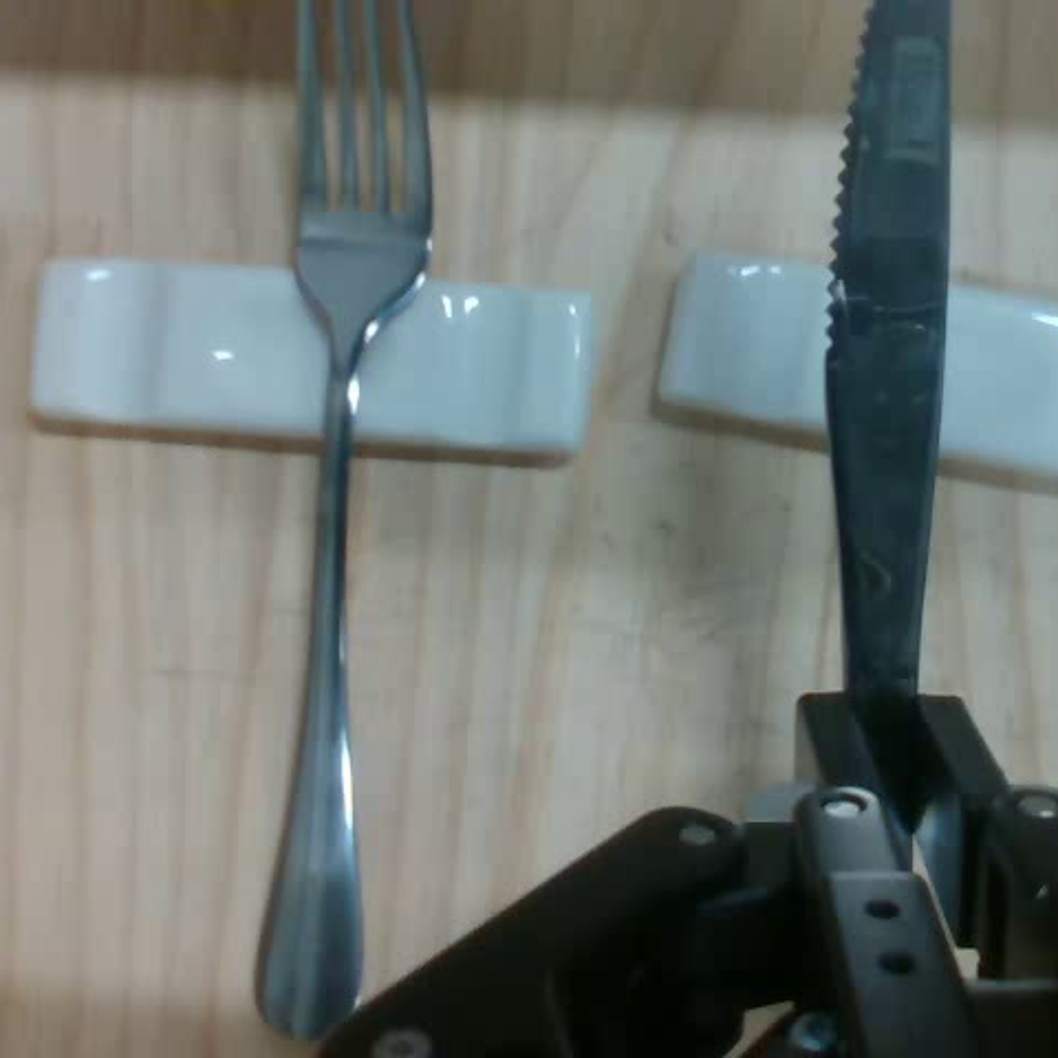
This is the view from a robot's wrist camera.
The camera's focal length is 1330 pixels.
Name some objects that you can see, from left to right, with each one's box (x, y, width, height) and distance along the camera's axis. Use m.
- white ceramic cutlery rest: [31, 260, 562, 196]; 0.279 m
- silver fork: [258, 0, 174, 1038]; 0.277 m

